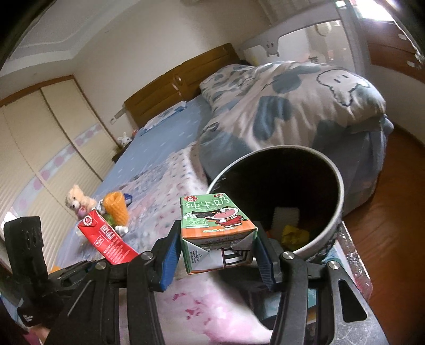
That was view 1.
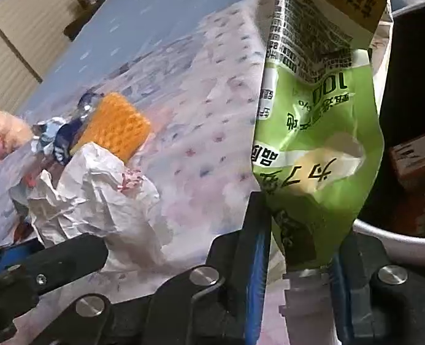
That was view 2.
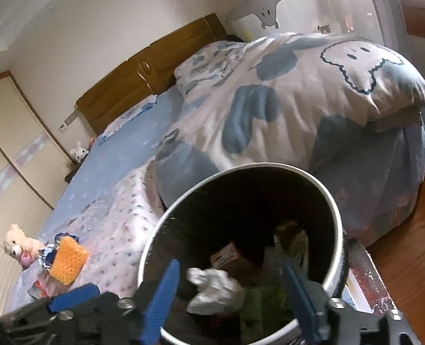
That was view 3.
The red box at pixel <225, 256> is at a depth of 28.3 cm.
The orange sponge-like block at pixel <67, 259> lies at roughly 28.2 cm from the camera.
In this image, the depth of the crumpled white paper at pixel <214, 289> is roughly 21.3 cm.
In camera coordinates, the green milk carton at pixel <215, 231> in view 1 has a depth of 9.7 cm.
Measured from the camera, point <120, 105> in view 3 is 217.3 cm away.
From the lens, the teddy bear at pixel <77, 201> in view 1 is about 59.5 cm away.
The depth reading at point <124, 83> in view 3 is 207.1 cm.
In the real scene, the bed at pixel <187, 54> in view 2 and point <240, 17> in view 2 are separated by 8.2 cm, point to point.
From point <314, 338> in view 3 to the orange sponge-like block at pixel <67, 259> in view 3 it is 37.3 cm.
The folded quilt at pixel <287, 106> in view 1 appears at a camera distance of 33.2 cm.
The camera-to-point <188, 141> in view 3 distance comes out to 39.6 cm.
